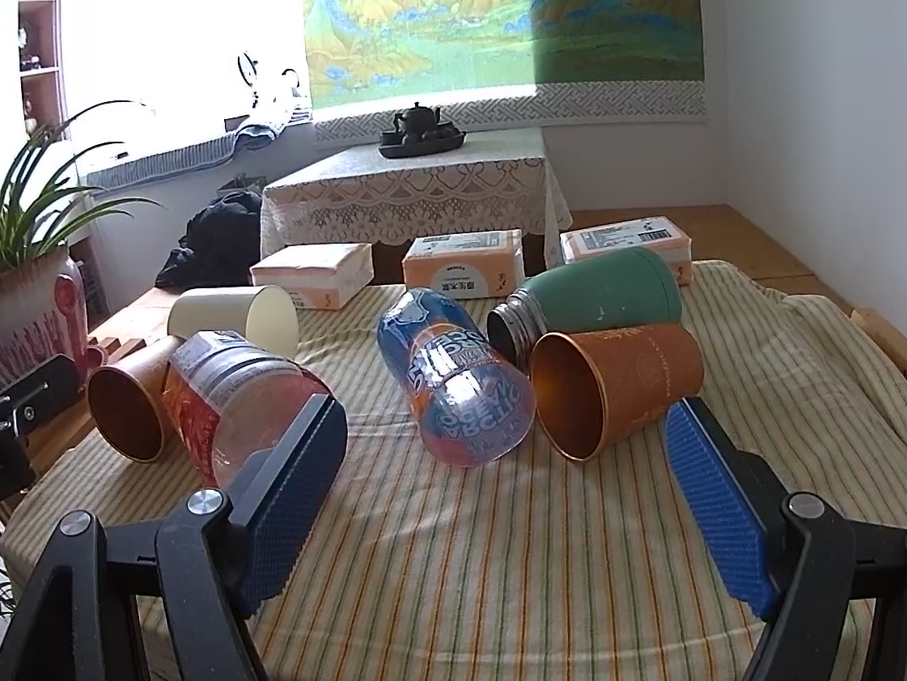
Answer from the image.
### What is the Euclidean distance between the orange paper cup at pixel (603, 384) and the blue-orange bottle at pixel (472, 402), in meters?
The estimated distance from the blue-orange bottle at pixel (472, 402) to the orange paper cup at pixel (603, 384) is 0.066 meters.

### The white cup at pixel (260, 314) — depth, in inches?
In camera coordinates, the white cup at pixel (260, 314) has a depth of 13.4 inches.

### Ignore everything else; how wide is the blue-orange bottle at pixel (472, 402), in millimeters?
The physical width of the blue-orange bottle at pixel (472, 402) comes out to 56 millimeters.

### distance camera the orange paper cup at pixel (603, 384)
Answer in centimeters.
The range from the camera to the orange paper cup at pixel (603, 384) is 23.1 centimeters.

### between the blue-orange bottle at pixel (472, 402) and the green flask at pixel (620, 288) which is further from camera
For the blue-orange bottle at pixel (472, 402) versus the green flask at pixel (620, 288), the deeper object is the green flask.

